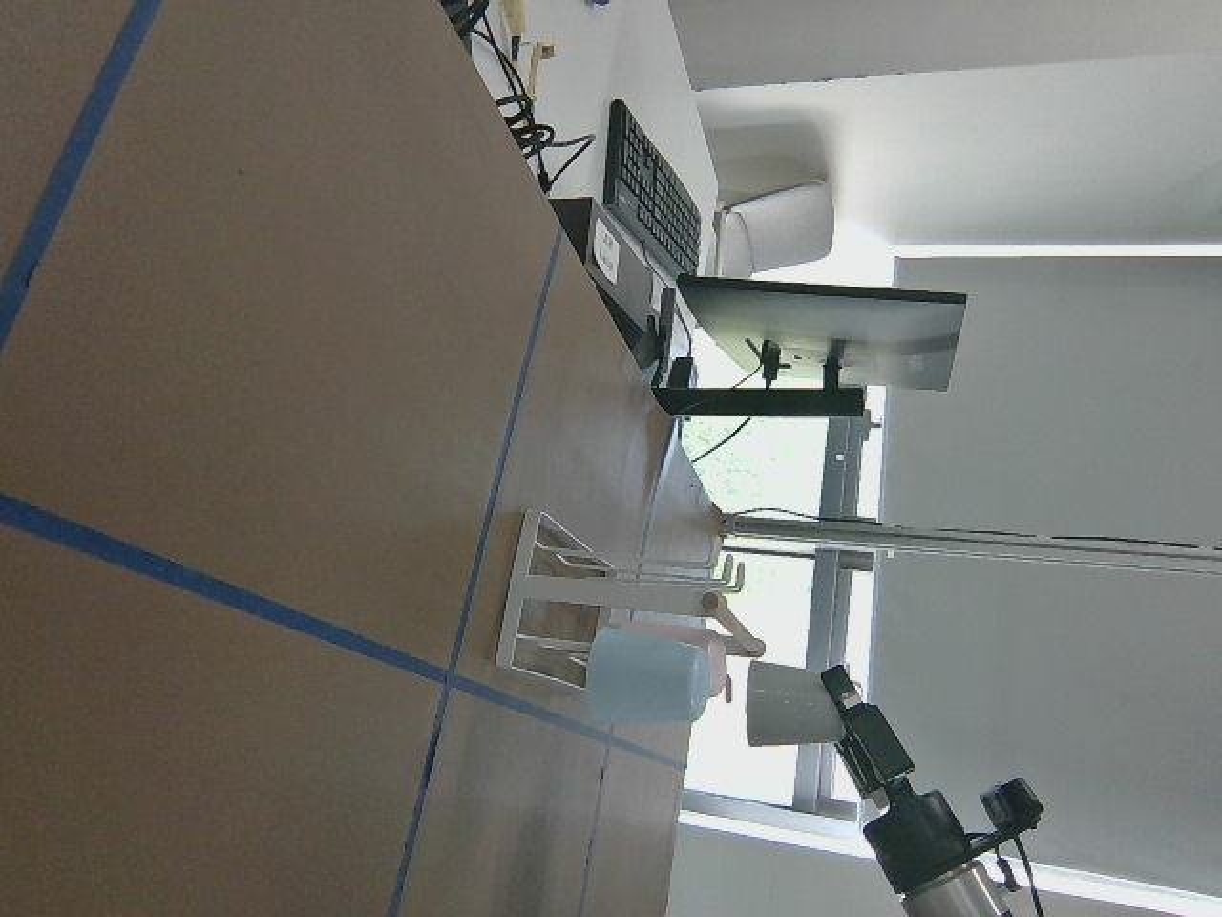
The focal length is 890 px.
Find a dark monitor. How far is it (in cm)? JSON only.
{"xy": [888, 335], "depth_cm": 107.4}
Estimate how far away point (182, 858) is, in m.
0.412
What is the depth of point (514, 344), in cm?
70.9
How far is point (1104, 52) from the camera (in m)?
1.972
